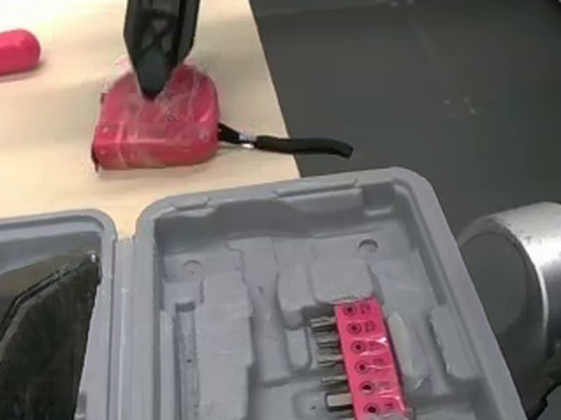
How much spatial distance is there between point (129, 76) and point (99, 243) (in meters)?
0.100

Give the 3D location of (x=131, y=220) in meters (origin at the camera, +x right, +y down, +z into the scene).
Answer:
(-0.066, 0.005, 0.308)

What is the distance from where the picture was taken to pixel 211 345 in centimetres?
23.6

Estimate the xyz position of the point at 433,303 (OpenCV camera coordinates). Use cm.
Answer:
(5.5, 3.4, 25.0)

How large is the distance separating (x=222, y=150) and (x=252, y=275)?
0.286 ft

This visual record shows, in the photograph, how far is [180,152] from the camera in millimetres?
325

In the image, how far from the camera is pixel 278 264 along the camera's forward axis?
0.277 metres

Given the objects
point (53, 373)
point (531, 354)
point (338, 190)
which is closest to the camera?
point (53, 373)

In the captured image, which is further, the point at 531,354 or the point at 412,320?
the point at 531,354

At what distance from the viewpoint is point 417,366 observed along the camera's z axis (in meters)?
0.224

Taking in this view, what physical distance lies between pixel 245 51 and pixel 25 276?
0.329m

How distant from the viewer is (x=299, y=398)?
235 mm

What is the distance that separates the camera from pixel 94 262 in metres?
0.100

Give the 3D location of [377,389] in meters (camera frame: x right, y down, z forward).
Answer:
(0.031, 0.057, 0.220)

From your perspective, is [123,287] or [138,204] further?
[138,204]

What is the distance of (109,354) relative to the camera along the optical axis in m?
0.234

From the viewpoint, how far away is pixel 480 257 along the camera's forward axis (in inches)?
14.13

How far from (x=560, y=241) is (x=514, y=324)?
0.046 m

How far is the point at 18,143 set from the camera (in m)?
0.354

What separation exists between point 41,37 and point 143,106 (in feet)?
0.458

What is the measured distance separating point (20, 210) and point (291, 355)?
0.508ft

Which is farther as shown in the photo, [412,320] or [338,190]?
[338,190]

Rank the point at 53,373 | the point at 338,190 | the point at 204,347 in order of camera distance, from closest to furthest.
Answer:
the point at 53,373 < the point at 204,347 < the point at 338,190
